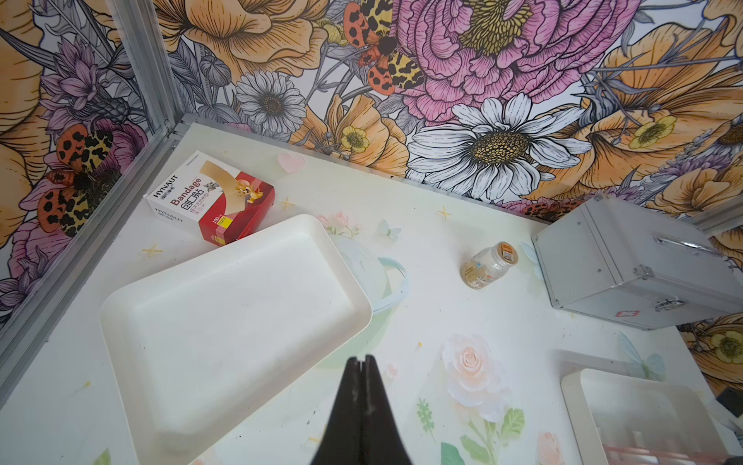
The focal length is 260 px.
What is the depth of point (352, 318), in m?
0.39
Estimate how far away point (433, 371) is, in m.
0.39
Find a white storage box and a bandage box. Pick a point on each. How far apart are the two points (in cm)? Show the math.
White storage box: at (224, 305), depth ≈ 34.7 cm
Bandage box: at (208, 197), depth ≈ 37.5 cm
Difference across the image ≈ 14.2 cm
Depth difference = 37.5 - 34.7 = 2.8 cm
Straight-line distance = sqrt(difference across the image^2 + depth difference^2) = sqrt(14.2^2 + 2.8^2) = 14.5 cm
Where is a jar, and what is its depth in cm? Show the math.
Location: (486, 266)
Opposite edges: (464, 282), (514, 248)
Size in the image = sqrt((514 - 464)^2 + (282 - 248)^2) = 60 px
Actual size ≈ 10.2 cm
Distance = focal length * actual size / size in the image = 260 * 10.2 / 60 = 44.2 cm
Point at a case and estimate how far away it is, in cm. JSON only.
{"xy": [626, 261], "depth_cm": 41.5}
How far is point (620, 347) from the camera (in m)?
0.52
